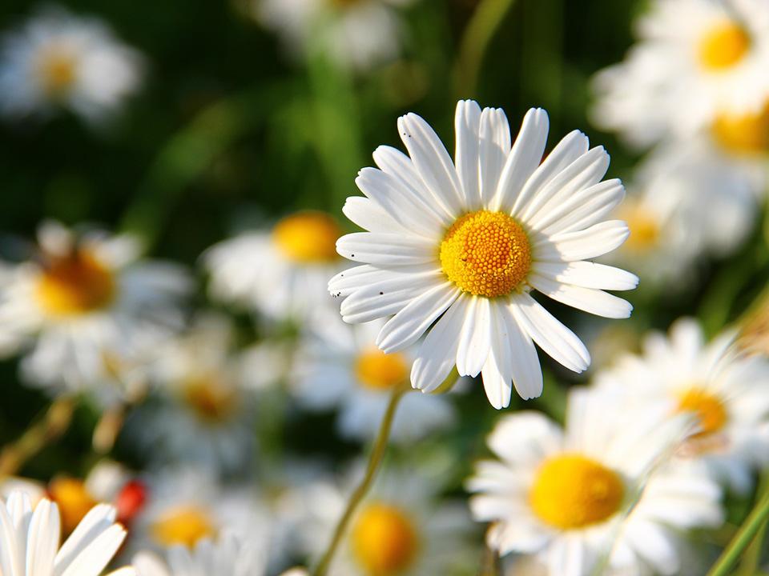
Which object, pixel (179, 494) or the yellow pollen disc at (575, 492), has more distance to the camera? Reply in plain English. Pixel (179, 494) sits farther back.
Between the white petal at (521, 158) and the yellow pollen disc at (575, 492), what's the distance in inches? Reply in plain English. Close to 2.4 inches.
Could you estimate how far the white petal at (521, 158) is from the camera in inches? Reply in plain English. The depth is 7.6 inches.
